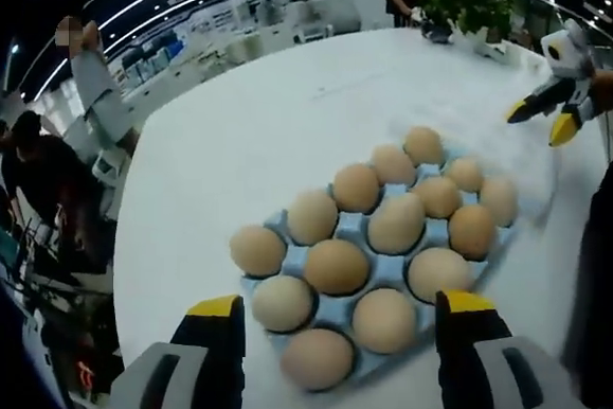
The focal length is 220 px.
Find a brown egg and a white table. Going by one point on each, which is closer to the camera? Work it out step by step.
Brown egg: at (336, 266), depth ≈ 13.7 cm
White table: at (233, 144), depth ≈ 34.8 cm
Depths: 13.7 < 34.8
Closer: brown egg
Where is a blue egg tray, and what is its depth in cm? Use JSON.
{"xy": [386, 272], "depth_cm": 14.2}
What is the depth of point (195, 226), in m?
0.240
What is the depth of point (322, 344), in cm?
10.7
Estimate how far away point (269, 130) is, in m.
0.359
